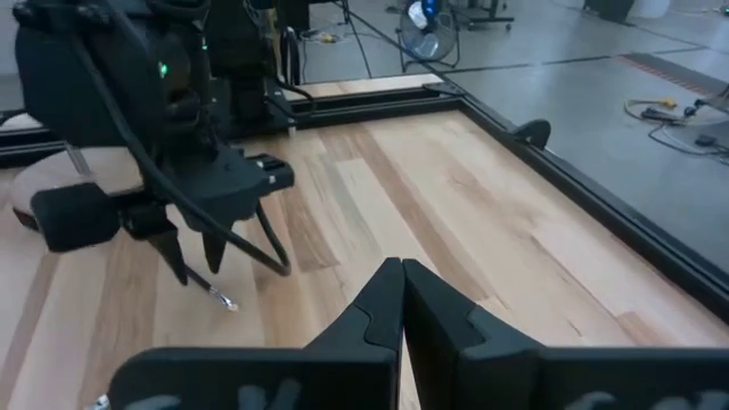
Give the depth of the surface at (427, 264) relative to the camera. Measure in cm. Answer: 38 centimetres
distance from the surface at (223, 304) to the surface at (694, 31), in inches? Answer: 230 inches
